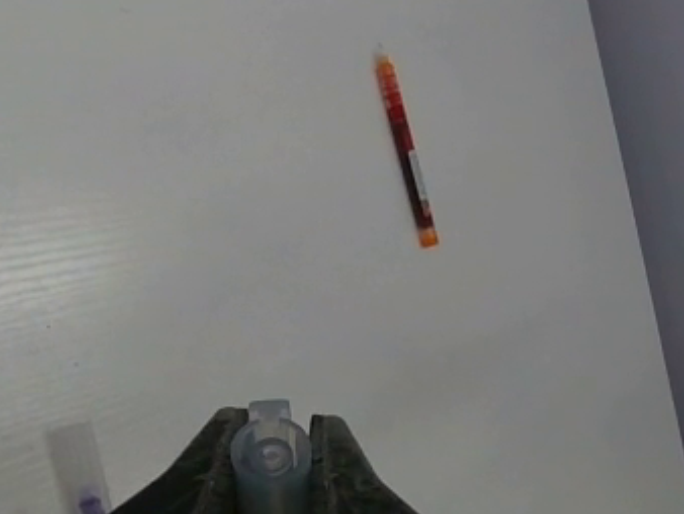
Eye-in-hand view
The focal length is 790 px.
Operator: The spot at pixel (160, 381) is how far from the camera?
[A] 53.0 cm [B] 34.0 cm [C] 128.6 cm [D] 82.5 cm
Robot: [B] 34.0 cm
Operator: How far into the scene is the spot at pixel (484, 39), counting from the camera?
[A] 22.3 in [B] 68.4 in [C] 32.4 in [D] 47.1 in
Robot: [A] 22.3 in
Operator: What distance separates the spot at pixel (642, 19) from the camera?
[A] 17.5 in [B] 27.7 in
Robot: [B] 27.7 in
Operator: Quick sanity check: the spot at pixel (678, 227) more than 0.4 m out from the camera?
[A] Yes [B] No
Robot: [A] Yes
